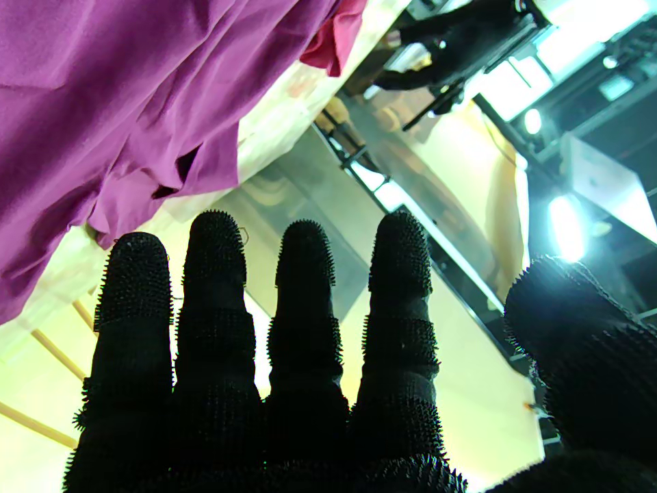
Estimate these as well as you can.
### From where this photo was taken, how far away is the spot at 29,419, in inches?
17.8 inches from the camera.

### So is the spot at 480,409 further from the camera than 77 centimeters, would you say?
Yes

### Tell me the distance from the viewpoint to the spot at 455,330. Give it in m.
That's 1.150 meters.

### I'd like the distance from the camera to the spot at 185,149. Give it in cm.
Maybe 37.3 centimeters.

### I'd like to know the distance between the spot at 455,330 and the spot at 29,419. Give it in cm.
Around 103.7 centimeters, point to point.

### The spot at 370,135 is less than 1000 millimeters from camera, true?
No

